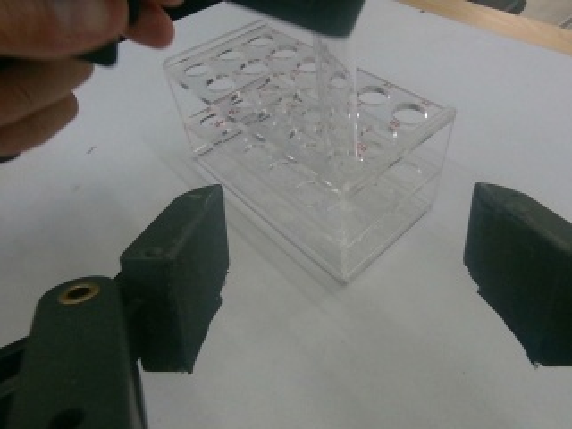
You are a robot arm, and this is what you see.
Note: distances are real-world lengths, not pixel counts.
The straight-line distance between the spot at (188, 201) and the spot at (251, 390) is 12.1 centimetres.
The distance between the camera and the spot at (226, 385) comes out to 18.4 centimetres.
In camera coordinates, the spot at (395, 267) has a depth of 21.4 centimetres.
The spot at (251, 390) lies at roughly 18.1 centimetres from the camera.
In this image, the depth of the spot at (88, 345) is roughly 6.0 centimetres.
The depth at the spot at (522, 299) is 7.5 centimetres.
